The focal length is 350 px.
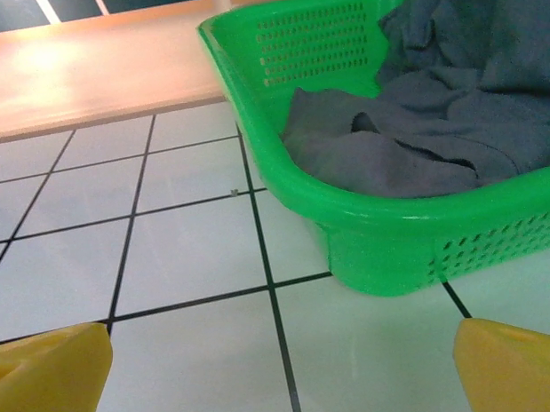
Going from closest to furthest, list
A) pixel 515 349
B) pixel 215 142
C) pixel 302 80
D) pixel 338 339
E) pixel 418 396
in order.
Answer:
pixel 515 349
pixel 418 396
pixel 338 339
pixel 215 142
pixel 302 80

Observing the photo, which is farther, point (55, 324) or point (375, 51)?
point (375, 51)

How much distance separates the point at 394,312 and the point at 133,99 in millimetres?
399

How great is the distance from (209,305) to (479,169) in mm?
179

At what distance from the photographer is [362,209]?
12.1cm

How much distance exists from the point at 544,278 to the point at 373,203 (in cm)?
14.9

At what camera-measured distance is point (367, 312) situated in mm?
196

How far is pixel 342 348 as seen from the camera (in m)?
0.182

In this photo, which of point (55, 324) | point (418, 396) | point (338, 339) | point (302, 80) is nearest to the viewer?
point (418, 396)

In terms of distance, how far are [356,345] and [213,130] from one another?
0.922ft

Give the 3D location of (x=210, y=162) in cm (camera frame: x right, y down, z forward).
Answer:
(-6.2, -4.1, 33.6)

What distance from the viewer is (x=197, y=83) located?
0.446 metres

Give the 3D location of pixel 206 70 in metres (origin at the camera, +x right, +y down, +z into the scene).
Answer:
(-0.086, -0.170, 0.440)

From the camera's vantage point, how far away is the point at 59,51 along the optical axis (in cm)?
40.0

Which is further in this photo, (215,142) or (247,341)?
(215,142)

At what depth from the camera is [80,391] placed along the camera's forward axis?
80 mm

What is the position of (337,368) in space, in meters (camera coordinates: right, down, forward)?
(0.031, 0.081, 0.173)

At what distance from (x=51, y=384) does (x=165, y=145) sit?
1.073 ft

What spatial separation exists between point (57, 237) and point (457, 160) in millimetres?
296

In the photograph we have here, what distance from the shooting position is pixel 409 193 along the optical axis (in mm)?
164

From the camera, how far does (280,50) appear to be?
15.77 inches

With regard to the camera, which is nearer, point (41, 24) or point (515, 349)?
point (515, 349)

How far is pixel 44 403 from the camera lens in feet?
0.225
